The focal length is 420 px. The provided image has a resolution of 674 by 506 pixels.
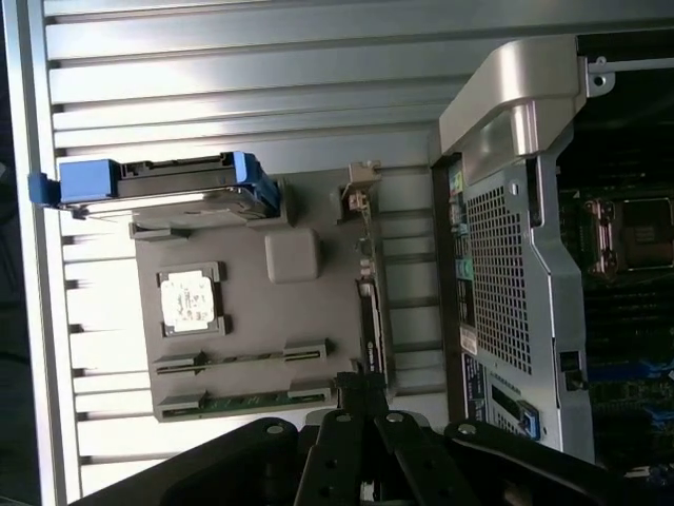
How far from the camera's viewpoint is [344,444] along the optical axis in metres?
0.091

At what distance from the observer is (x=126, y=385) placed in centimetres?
37.2

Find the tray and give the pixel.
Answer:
(316,316)

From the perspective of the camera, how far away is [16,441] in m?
1.195

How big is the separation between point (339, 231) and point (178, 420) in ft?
0.692

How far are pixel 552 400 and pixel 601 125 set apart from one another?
0.852 ft

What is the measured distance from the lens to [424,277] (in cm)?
37.4

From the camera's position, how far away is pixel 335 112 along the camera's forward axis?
375mm

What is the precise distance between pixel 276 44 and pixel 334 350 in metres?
0.280

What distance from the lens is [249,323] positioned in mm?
364

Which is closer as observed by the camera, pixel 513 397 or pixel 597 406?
pixel 513 397

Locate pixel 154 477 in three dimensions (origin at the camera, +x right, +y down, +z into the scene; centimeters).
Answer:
(-3.5, 4.2, 7.9)

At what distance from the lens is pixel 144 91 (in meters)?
0.373

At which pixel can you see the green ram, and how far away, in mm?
[246, 401], 356 mm

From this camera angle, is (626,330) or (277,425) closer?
(277,425)

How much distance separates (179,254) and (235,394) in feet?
0.437

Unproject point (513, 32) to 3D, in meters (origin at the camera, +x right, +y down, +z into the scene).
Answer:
(0.161, -0.205, 0.372)

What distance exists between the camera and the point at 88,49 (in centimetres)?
37.3

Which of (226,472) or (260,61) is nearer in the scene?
(226,472)
